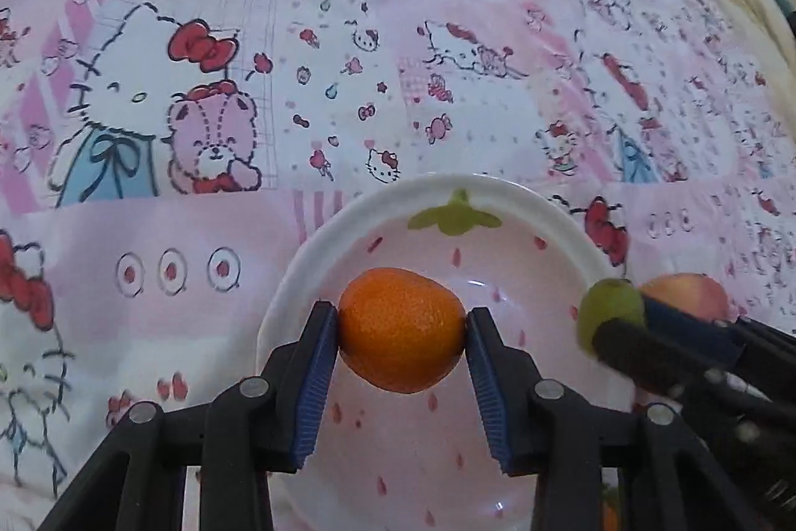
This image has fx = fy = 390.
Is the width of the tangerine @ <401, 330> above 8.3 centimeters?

Nope

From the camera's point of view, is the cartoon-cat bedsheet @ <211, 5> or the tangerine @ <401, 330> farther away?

The cartoon-cat bedsheet

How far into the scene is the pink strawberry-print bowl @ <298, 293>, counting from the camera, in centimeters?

14.7 centimeters

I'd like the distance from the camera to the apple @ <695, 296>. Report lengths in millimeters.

168 millimeters

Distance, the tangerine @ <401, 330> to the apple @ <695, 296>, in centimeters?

17.9 centimeters

